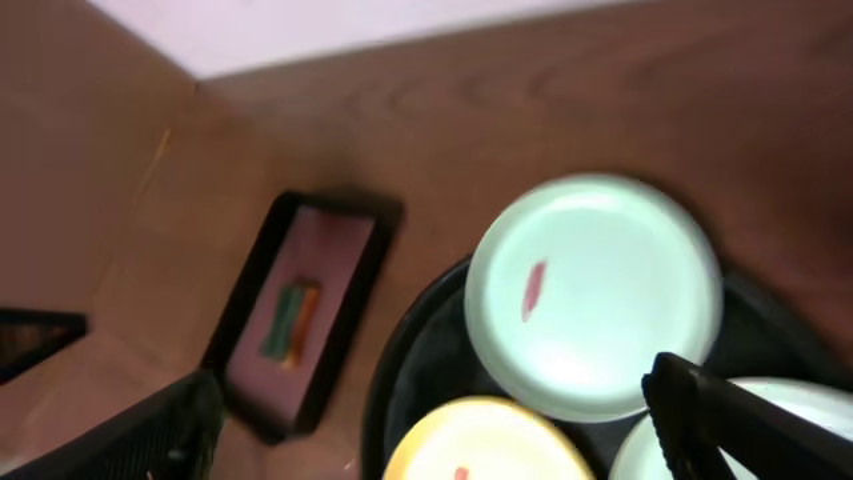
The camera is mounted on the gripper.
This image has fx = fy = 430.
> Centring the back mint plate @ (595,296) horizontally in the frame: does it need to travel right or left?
left
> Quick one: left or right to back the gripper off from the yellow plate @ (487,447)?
left
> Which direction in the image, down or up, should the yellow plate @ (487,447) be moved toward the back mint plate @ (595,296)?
up
